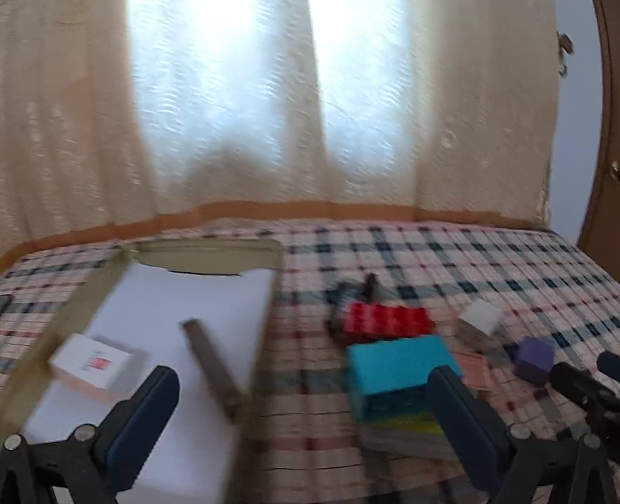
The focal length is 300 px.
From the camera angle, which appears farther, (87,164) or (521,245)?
(521,245)

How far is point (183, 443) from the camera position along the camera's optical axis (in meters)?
0.152

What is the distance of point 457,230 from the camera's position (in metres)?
0.468

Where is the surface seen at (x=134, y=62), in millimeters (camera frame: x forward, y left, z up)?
(298, 235, 270)

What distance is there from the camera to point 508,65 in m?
0.344

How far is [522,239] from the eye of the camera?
1.506 feet

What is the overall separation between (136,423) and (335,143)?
1.387 feet

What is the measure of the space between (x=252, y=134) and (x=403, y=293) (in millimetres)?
302

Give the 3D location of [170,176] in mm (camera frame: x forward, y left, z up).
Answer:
(408, 209, 118)

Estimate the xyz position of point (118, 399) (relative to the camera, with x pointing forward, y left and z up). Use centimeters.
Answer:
(16.6, 14.1, -10.5)

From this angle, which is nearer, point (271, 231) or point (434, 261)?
point (434, 261)

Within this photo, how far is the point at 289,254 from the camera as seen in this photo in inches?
15.41

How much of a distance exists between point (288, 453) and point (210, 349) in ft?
0.310

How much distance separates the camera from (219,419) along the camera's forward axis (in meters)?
0.172

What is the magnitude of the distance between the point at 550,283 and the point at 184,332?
47.3 cm

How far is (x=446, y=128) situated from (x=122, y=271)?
50.6 cm

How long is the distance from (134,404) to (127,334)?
0.207 meters

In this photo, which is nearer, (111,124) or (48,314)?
(48,314)

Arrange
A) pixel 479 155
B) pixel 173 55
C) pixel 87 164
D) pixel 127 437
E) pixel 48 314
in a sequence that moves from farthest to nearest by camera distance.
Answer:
pixel 479 155, pixel 87 164, pixel 173 55, pixel 48 314, pixel 127 437

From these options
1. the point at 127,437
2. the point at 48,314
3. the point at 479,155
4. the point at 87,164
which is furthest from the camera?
the point at 479,155

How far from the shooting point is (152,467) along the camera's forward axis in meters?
0.132

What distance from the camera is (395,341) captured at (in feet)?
0.577

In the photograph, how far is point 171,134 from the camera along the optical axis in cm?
37.4
